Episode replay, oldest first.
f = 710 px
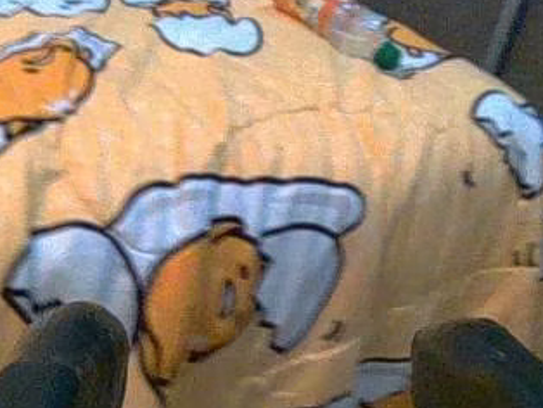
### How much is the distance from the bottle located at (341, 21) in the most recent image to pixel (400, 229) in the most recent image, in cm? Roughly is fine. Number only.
27

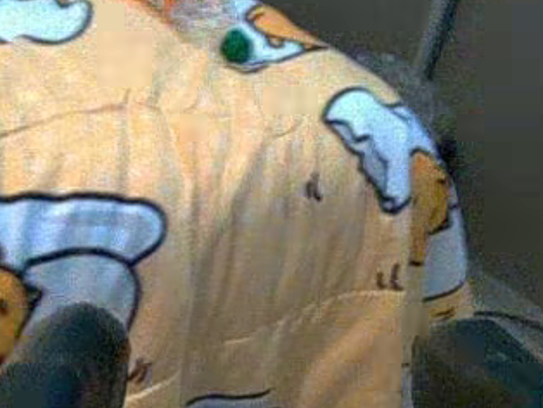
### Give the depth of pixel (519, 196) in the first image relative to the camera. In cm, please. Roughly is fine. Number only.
73

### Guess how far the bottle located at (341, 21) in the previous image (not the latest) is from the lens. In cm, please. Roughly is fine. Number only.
79

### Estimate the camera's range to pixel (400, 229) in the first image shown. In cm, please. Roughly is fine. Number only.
63

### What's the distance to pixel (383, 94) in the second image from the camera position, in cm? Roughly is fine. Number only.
68

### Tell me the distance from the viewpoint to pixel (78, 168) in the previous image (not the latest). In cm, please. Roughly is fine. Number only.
49

